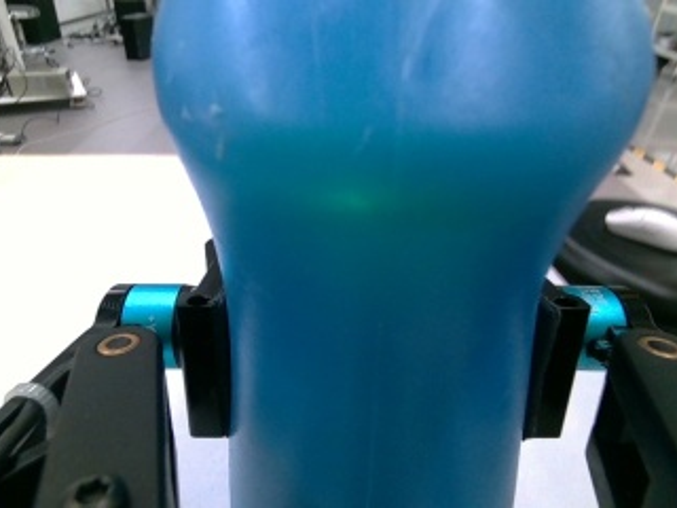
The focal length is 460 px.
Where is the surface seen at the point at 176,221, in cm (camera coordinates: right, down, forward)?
(-11.7, -2.4, 32.5)

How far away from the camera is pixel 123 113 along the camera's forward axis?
2.776 meters

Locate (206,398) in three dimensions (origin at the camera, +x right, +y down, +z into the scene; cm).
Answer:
(-2.5, 2.7, 8.5)

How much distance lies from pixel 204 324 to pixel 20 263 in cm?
25.6

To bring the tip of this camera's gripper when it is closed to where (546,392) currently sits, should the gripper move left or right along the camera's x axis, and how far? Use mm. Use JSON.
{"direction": "right", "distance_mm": 32}

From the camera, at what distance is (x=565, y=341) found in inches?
3.10

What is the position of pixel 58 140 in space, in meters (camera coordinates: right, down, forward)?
(-1.473, -0.594, 2.335)

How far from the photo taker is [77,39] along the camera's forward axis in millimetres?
4227

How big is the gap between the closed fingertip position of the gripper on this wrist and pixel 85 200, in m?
0.311

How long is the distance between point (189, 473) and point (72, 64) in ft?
14.962

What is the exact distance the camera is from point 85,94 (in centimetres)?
283.1

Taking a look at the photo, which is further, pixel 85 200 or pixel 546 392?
pixel 85 200

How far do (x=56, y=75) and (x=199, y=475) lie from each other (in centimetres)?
323.4

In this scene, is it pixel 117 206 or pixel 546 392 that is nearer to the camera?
pixel 546 392

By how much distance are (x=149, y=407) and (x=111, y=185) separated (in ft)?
1.192

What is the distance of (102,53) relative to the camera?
416.8 centimetres

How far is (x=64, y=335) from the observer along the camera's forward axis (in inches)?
8.75

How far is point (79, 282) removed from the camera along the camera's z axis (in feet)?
0.847

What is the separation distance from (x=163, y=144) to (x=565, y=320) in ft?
8.380

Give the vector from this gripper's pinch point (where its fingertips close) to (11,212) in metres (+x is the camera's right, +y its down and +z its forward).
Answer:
(-0.244, -0.038, 0.210)

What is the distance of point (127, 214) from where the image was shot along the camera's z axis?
32.9cm

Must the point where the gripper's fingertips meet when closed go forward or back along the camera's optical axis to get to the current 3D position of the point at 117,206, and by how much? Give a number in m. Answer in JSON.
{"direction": "forward", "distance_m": 0.225}

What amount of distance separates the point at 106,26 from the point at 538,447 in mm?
5033

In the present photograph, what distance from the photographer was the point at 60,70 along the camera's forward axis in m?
2.741
